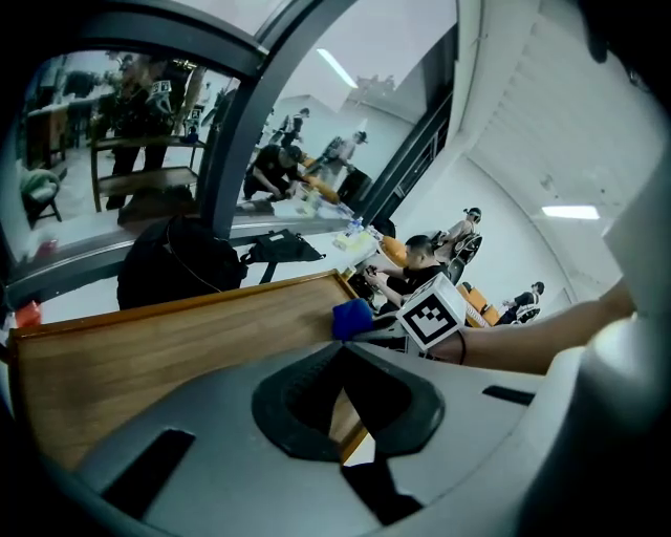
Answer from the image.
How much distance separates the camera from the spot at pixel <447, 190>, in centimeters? 233.3
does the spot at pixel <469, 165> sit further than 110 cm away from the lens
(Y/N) Y
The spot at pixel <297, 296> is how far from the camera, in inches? 12.0
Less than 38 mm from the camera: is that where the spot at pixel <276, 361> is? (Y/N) N
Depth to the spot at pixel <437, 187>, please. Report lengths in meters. 2.350
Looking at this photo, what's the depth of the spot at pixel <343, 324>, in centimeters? 29.2
